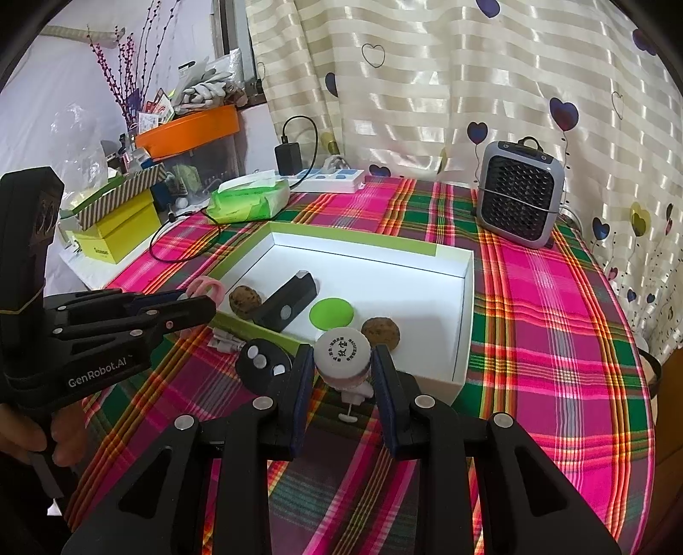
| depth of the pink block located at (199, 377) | not found |
| camera range to the tablecloth located at (555, 342) | 18 cm |
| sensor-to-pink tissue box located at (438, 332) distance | can't see any pink tissue box |
